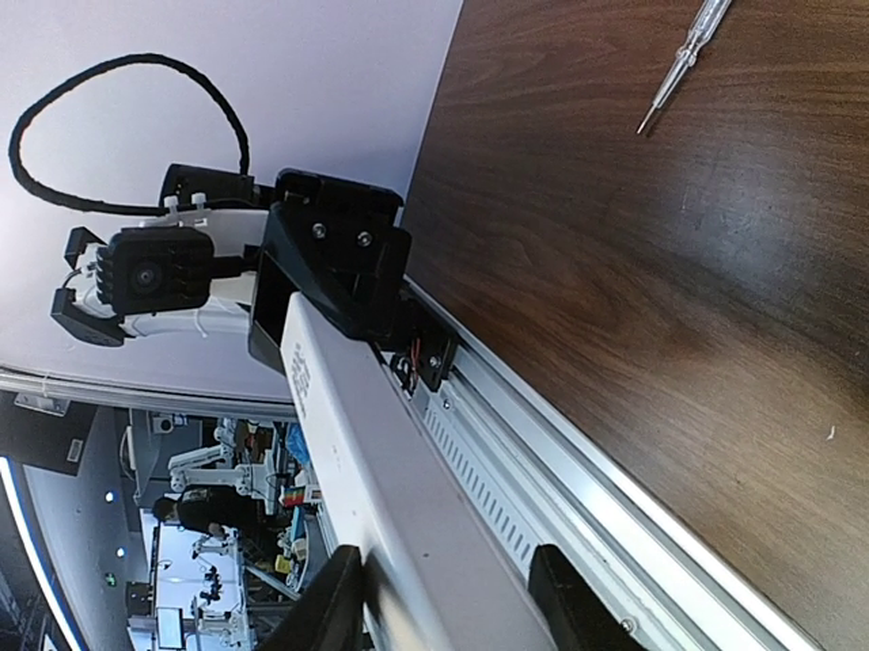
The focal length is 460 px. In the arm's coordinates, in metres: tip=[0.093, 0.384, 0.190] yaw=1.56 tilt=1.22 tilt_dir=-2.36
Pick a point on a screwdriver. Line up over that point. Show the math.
Screwdriver: pixel (683, 60)
Spot straight below the gripper: (448, 569)
Offset right in the image: about 0.008 m
Offset up in the image: about 0.249 m
Image right, in the arm's axes = (cos(yaw), sin(yaw)) = (cos(1.56), sin(1.56)) = (0.011, 1.000)
Image up, in the arm's axes = (-sin(yaw), cos(yaw)) = (-1.000, 0.011)
Move = offset right * image right + offset up * image up = 0.008 * (0.011, 1.000) + 0.249 * (-1.000, 0.011) = (-0.249, 0.011) m
Target = tip + move = (0.093, 0.384) + (-0.249, 0.011) = (-0.156, 0.395) m
Distance to move = sqrt((-0.249)^2 + 0.011^2) = 0.249 m
Lined up to begin with (within 0.02 m)? 0.249 >= 0.02, so no
